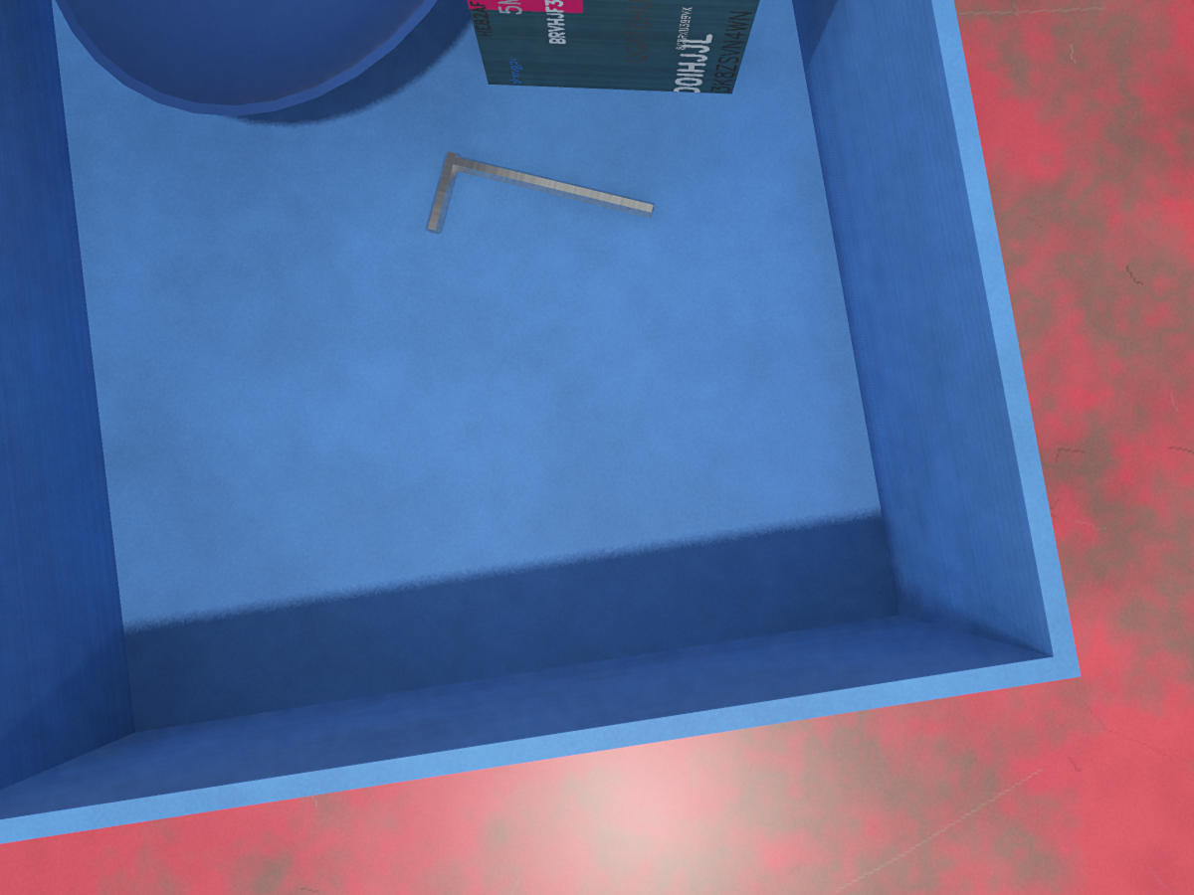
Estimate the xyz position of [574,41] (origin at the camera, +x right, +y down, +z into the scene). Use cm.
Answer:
(-0.7, -12.4, 32.2)

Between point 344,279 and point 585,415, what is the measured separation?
9.2 cm

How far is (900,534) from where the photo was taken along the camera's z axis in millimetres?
325

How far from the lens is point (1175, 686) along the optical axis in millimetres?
342

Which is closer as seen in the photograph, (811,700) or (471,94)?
(811,700)

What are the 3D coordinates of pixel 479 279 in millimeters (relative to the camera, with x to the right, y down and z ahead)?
(-39, -56, 351)

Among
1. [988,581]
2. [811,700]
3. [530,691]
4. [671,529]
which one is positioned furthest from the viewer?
[671,529]

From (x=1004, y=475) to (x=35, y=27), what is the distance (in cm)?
32.9

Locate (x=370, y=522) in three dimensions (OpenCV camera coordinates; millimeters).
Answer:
(-74, 25, 344)

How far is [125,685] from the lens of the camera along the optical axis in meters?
0.34

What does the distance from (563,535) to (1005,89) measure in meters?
0.21

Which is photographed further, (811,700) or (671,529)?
(671,529)

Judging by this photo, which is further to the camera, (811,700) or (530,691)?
(530,691)

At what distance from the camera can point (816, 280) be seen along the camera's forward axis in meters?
0.35

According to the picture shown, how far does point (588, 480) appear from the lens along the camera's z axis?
0.34m

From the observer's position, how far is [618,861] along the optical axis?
1.109ft

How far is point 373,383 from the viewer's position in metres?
0.35

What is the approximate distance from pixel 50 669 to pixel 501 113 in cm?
22.2

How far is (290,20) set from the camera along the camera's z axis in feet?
1.03

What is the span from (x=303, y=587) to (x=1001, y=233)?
0.855ft

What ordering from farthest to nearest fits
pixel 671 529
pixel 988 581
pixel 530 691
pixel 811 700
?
pixel 671 529
pixel 530 691
pixel 988 581
pixel 811 700

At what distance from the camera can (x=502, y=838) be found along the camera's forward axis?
33.9 centimetres

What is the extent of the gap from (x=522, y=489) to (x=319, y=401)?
7.3 cm
